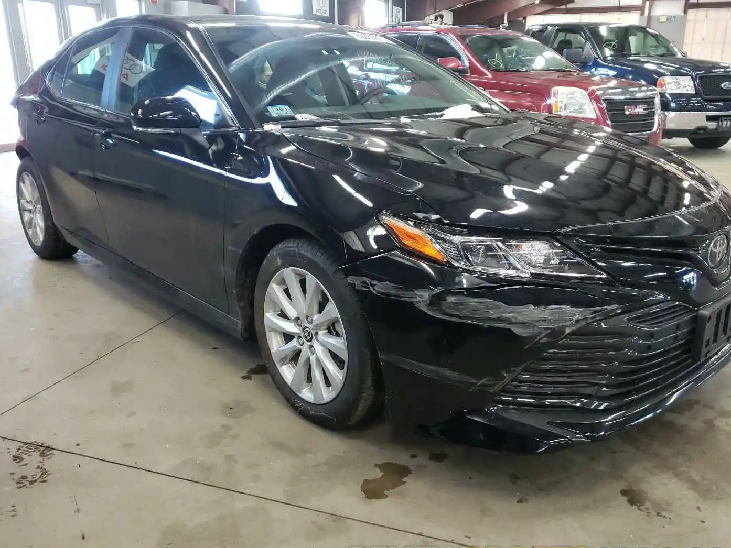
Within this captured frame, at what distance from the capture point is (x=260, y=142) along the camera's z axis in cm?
207

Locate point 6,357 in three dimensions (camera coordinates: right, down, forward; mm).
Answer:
(-1482, 343, 2655)

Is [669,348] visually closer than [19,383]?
Yes

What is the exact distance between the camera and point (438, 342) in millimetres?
1648

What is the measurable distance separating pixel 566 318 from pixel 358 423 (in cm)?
75

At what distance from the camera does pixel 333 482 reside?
186cm

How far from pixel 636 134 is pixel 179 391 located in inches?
200

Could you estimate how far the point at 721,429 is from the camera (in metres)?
2.10

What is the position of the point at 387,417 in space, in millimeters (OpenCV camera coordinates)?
(64, 412, 1848)

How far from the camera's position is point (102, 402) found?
7.55ft

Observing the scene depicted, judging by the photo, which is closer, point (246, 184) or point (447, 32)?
point (246, 184)

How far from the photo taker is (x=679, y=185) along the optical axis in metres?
1.96

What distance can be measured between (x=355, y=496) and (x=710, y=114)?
720 cm

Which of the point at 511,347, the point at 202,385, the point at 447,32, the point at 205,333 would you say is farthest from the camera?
the point at 447,32

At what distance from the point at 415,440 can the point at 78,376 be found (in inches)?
52.6

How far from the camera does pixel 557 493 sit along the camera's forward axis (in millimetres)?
1806

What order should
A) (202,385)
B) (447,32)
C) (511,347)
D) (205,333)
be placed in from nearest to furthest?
(511,347), (202,385), (205,333), (447,32)

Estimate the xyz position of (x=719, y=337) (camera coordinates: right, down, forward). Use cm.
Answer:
(101, 18, 185)

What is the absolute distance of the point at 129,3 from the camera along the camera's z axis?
34.7 feet

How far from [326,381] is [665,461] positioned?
105 centimetres

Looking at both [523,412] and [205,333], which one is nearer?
[523,412]

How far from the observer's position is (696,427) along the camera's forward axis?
2113 mm

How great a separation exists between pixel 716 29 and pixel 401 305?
29.3 meters
